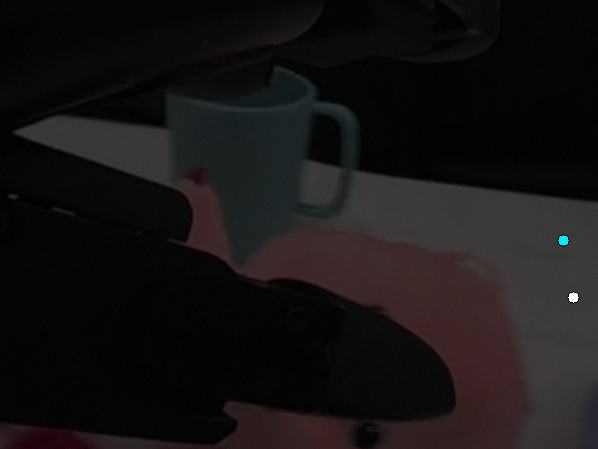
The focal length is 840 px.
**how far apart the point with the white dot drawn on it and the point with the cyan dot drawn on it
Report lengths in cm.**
7.2cm

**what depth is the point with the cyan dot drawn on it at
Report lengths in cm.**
55.9cm

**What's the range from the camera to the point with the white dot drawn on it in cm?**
49.6cm

